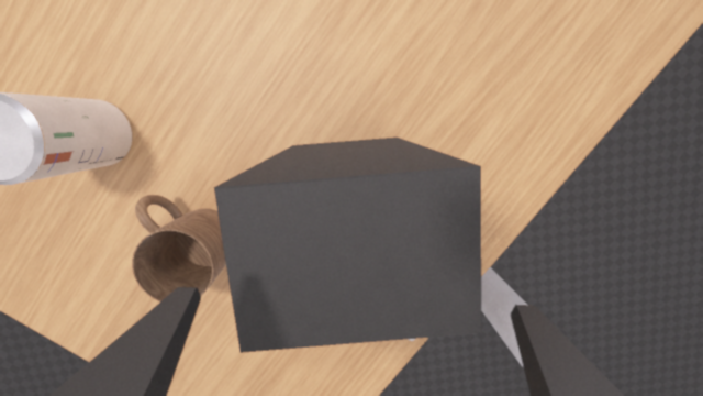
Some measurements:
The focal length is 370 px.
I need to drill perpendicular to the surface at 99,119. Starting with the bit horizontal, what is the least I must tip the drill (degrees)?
0
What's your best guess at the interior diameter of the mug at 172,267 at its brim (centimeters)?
6.8
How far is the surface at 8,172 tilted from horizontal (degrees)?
0
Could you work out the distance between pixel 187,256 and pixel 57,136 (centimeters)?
17.3
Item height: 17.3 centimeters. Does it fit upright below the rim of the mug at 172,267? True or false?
false
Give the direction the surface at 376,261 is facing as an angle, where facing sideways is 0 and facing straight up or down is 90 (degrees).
90
